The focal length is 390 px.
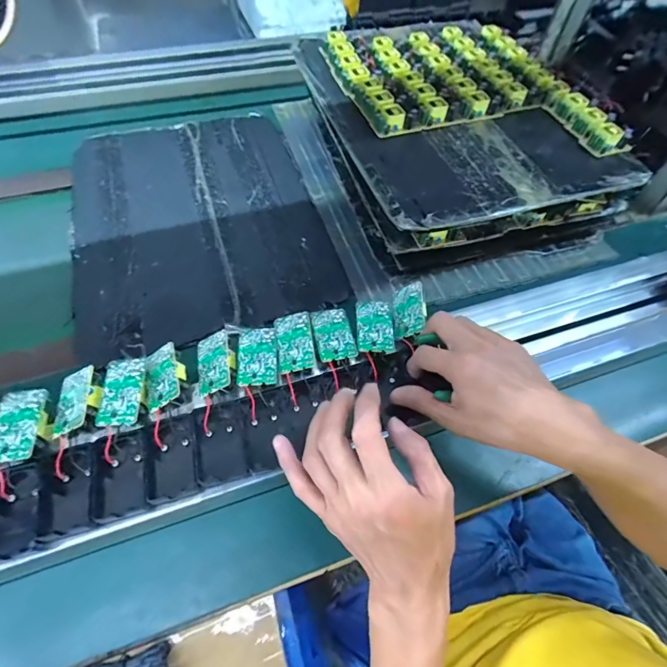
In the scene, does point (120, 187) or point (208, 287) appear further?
point (120, 187)

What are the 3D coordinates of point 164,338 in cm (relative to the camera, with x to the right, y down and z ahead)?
(-20.8, 0.7, 48.6)

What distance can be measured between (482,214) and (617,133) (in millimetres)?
243

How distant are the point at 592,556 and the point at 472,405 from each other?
1.177 ft

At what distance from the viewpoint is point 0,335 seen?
49.4 centimetres

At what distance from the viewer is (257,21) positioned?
2.284 metres

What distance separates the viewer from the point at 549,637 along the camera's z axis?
383 mm

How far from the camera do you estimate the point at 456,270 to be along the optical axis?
564 mm

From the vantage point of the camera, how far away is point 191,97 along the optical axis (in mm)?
823

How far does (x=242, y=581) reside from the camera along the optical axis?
383 mm

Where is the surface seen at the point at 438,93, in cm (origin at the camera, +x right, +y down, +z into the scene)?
(14.7, -33.7, 55.3)

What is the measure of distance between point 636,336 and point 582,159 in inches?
10.35

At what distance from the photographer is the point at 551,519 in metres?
0.530

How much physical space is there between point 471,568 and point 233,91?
937 mm

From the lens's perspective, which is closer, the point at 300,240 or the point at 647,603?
the point at 300,240

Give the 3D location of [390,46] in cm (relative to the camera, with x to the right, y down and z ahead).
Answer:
(8.9, -45.0, 61.8)

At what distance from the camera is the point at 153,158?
671 millimetres

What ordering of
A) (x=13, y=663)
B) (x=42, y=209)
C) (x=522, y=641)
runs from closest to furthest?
(x=13, y=663) < (x=522, y=641) < (x=42, y=209)

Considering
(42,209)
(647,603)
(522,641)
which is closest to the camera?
(522,641)

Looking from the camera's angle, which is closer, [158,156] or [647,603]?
[158,156]

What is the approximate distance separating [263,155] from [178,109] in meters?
0.272

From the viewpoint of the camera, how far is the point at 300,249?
0.576m
